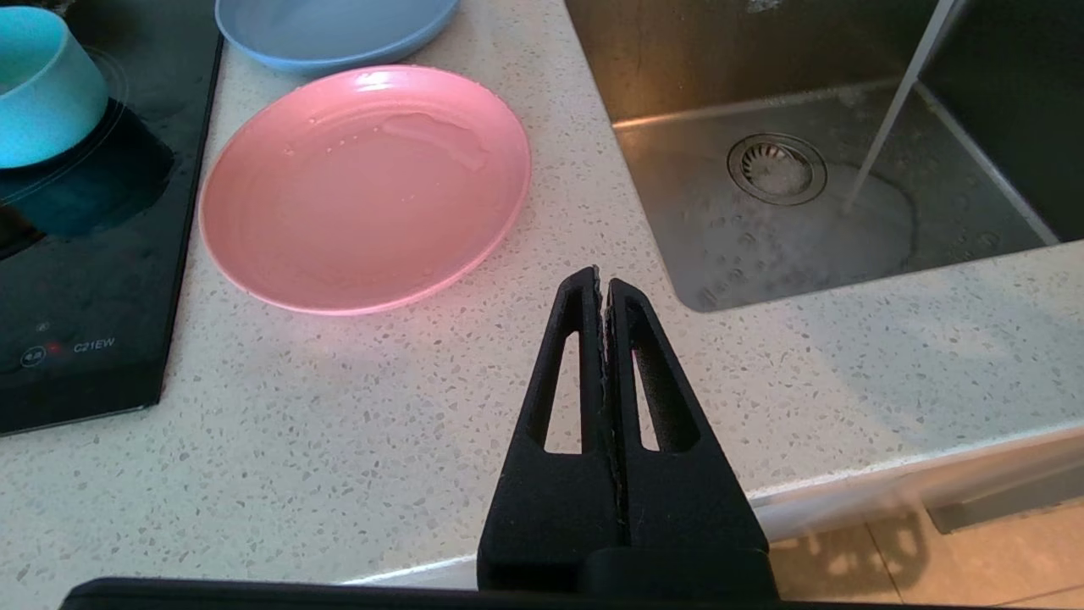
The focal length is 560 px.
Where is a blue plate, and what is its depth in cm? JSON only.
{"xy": [310, 36], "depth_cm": 46.3}
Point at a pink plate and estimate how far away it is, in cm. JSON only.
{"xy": [362, 196], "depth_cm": 36.4}
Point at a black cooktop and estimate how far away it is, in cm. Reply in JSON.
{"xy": [96, 206], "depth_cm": 36.4}
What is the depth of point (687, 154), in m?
0.683
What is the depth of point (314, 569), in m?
0.248
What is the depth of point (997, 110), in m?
0.624
